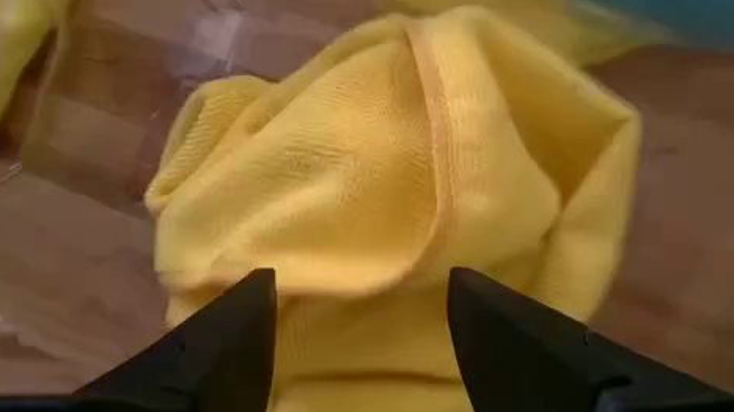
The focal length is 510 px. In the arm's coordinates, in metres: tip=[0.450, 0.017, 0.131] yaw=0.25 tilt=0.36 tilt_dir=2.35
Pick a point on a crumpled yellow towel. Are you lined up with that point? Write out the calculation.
Crumpled yellow towel: at (390, 187)
Going straight down, the gripper lands at: (382, 260)
Error right in the picture ~ 0.002 m
Error up in the picture ~ 0.020 m
Picture right, in the arm's axes = (cos(yaw), sin(yaw)) = (cos(0.25), sin(0.25)) = (0.969, 0.247)
Picture up, in the arm's axes = (-sin(yaw), cos(yaw)) = (-0.247, 0.969)
Move = error right * picture right + error up * picture up = 0.002 * (0.969, 0.247) + 0.020 * (-0.247, 0.969) = (-0.003, 0.020) m
New position = tip + move = (0.450, 0.017) + (-0.003, 0.020) = (0.447, 0.037) m
Length of the move = sqrt((-0.003)**2 + 0.020**2) = 0.02022 m
Lined up (within 0.02 m)? 0.02022 >= 0.02, so no
